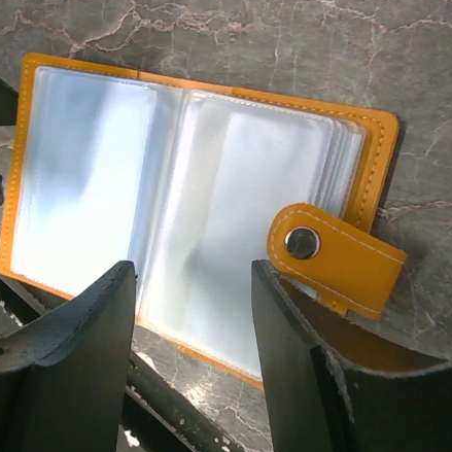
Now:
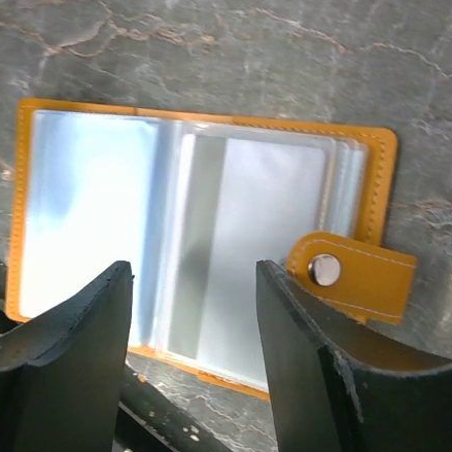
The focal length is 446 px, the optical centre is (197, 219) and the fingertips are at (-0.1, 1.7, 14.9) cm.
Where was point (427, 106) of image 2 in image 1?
out of view
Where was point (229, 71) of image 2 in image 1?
[257, 60]
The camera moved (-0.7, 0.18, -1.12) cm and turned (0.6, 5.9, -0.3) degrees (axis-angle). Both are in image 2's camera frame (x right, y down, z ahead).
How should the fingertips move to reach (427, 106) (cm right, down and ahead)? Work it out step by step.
In image 1: out of view, so can't triangulate
Depth by eye ≈ 14.3 cm
Right of the camera = (x - centre x) · depth / focal length = (427 - 197) · 14.3 / 446 = 7.4 cm
Down from the camera = (y - centre y) · depth / focal length = (106 - 219) · 14.3 / 446 = -3.6 cm
From the fingertips = (right, down, depth) - fingertips = (7.4, -3.6, 14.3) - (-0.1, 1.7, 14.9) = (7.5, -5.3, -0.6) cm
Between the fingers? no
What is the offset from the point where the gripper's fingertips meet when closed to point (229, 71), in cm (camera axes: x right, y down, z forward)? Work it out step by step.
In image 1: (257, 60)
Lens distortion: small
With the camera's turn undone = (257, 60) rotated by (-0.6, -5.9, 0.3) degrees = (211, 67)
Disparity in x = 211 - 229 = -18 px
Pixels from centre = 211 - 197 = 14 px
Depth = (focal length · move right - pixels from centre · move ahead) / disparity = (446 · (-0.7) - 14 · (-1.12)) / (-18) = (-312.2 - (-15.68)) / (-18) = -296.52 / (-18) = 16.5 cm
Right of the camera = (x - centre x) · depth / focal length = (229 - 197) · 16.5 / 446 = 1.2 cm
Down from the camera = (y - centre y) · depth / focal length = (71 - 219) · 16.5 / 446 = -5.5 cm
From the fingertips = (right, down, depth) - fingertips = (1.2, -5.5, 16.5) - (-0.1, 1.7, 14.9) = (1.3, -7.2, 1.6) cm
Between the fingers? no
